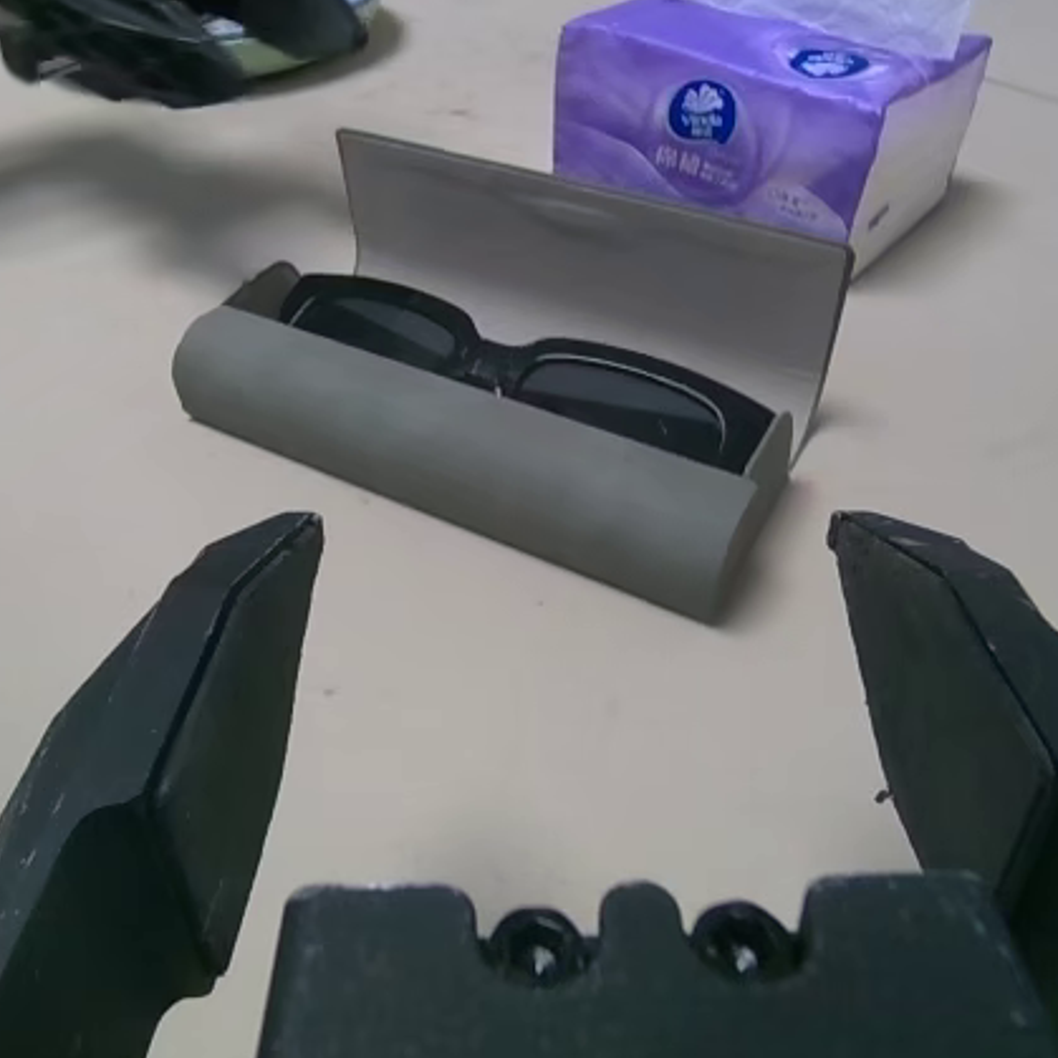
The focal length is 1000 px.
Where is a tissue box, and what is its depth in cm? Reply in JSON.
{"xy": [768, 122], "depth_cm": 30.9}
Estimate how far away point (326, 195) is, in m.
0.378
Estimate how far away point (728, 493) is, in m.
0.205
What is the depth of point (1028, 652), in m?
0.087
